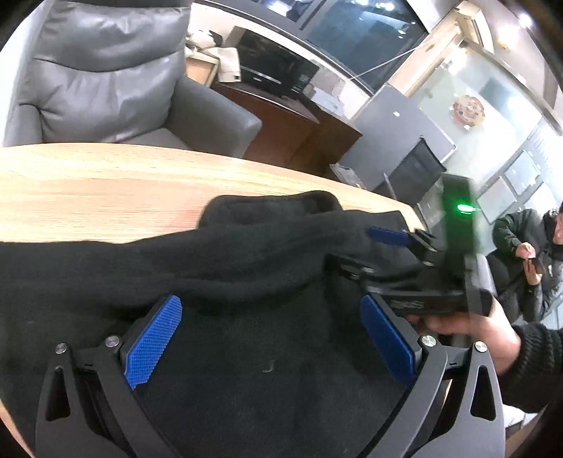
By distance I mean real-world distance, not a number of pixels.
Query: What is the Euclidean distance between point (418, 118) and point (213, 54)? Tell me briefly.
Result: 168.9 centimetres
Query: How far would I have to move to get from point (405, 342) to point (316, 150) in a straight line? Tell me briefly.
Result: Estimated: 169.9 centimetres.
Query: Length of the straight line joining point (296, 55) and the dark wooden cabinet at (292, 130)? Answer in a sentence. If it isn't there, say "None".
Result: That's roughly 50.0 centimetres.
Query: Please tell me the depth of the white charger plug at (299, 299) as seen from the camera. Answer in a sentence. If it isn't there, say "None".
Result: None
